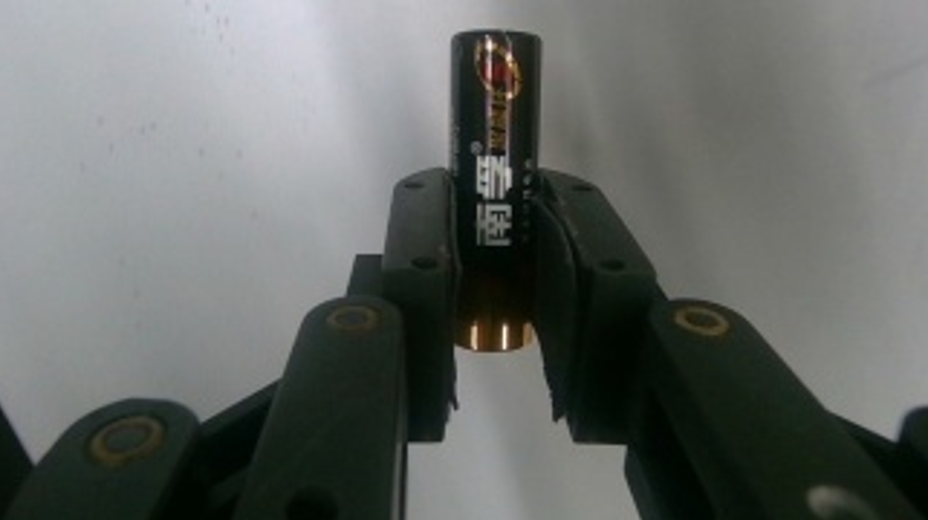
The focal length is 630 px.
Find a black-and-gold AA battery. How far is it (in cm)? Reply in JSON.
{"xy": [495, 56], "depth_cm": 9.6}
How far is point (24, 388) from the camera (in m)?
0.145
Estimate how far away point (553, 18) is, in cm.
13.4
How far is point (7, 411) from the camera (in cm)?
14.6
